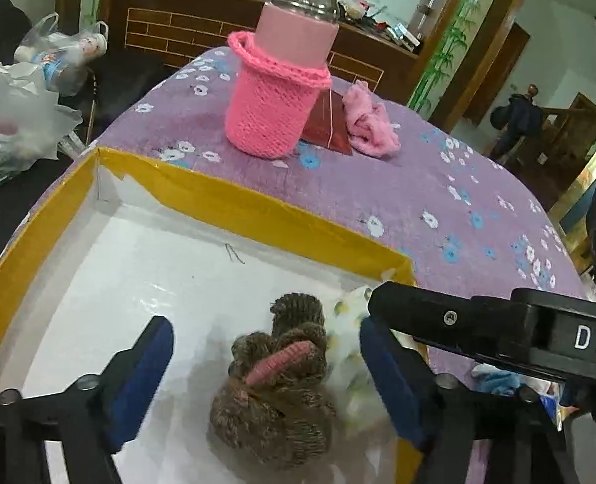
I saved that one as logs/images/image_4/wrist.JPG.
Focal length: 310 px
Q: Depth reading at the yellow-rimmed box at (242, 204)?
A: 200 mm.
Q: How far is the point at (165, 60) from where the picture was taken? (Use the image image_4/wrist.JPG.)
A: 946 mm.
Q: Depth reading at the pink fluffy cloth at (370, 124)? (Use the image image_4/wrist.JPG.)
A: 377 mm.
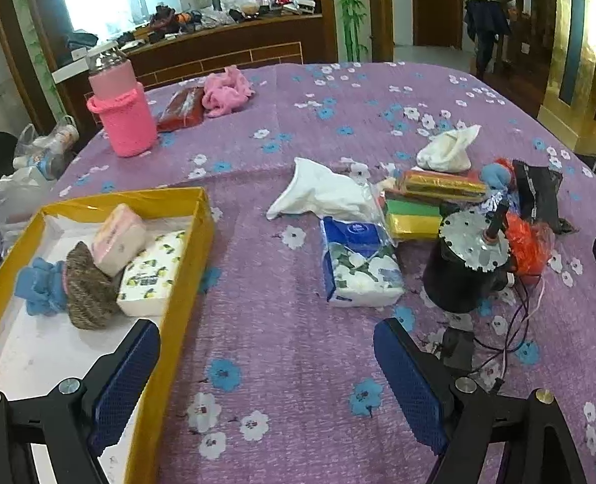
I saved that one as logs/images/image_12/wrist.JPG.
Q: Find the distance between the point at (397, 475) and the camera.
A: 146 mm.
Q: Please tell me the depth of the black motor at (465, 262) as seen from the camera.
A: 194 mm.
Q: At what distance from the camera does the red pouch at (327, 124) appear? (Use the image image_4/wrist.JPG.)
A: 363 mm.
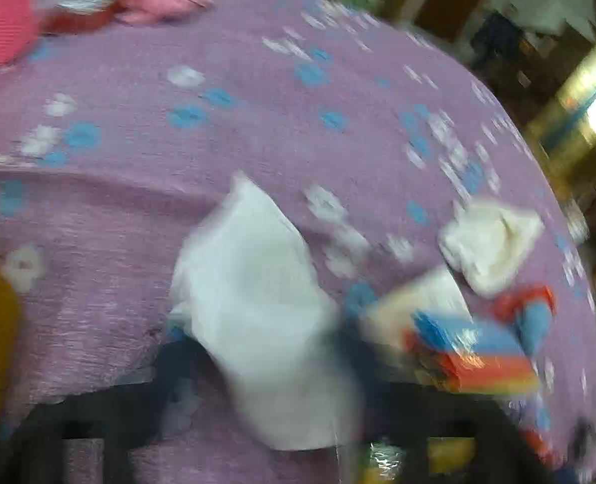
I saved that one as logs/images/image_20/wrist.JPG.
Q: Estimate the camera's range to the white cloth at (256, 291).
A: 110 mm.
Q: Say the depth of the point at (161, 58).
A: 194 mm.
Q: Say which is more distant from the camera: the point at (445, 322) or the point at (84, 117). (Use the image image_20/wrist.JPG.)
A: The point at (84, 117).
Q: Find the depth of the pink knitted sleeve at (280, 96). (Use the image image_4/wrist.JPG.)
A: 253 mm.
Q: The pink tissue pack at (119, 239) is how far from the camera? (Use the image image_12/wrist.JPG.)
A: 240 mm.
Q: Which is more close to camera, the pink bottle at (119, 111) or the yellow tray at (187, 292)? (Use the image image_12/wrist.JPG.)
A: The yellow tray.
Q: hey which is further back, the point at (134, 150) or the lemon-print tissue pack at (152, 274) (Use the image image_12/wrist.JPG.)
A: The point at (134, 150).
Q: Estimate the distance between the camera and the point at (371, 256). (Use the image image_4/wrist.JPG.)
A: 217 mm.
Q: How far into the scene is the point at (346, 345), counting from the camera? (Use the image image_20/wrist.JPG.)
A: 97 mm.
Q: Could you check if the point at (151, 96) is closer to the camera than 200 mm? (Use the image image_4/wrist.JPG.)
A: No.
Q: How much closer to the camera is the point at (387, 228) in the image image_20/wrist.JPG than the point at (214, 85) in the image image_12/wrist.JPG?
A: 336 mm.
